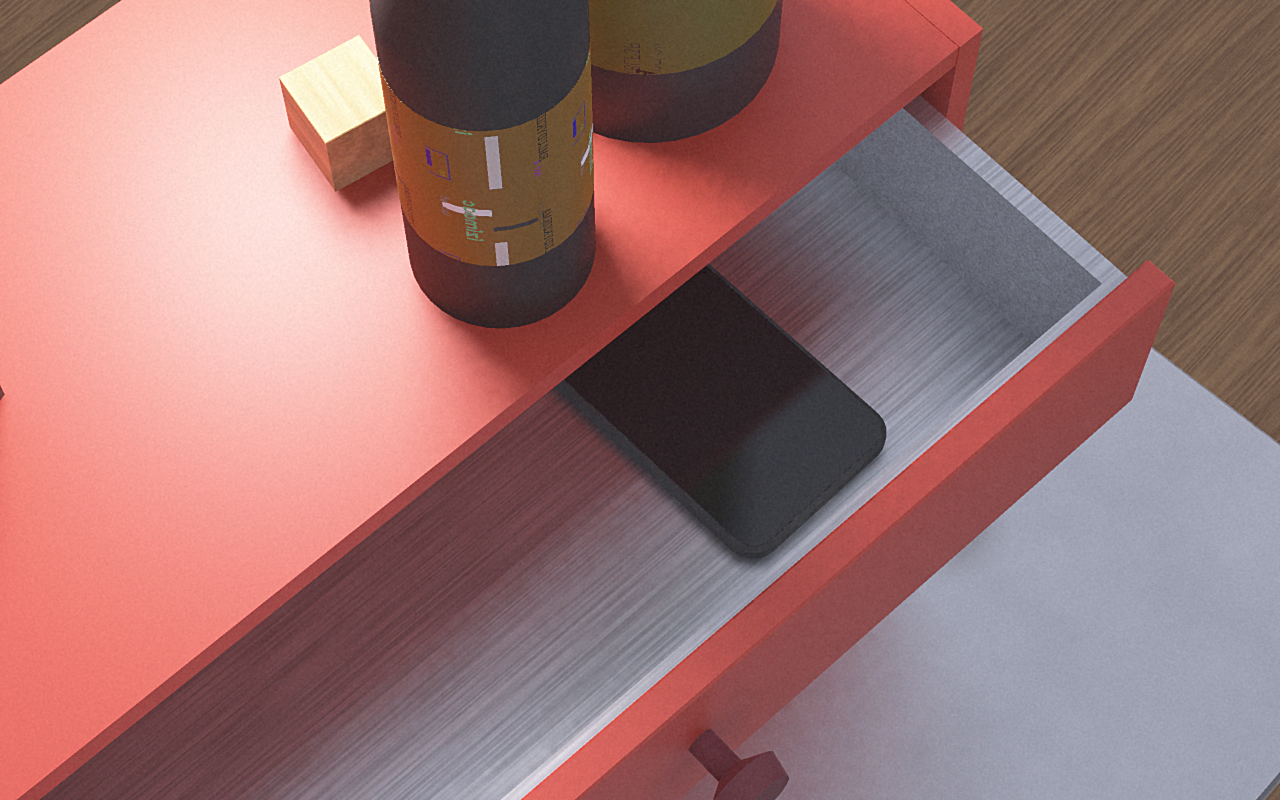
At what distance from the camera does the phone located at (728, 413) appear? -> 91.1 centimetres.
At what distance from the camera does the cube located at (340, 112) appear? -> 82.6 centimetres.
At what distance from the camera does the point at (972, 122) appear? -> 236.7 centimetres.
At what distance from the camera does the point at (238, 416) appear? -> 81.1 centimetres.
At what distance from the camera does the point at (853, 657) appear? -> 121.6 centimetres.
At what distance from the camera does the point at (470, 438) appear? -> 80.9 centimetres.
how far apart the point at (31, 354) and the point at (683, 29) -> 22.8 centimetres.
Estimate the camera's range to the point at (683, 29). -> 80.1 centimetres.
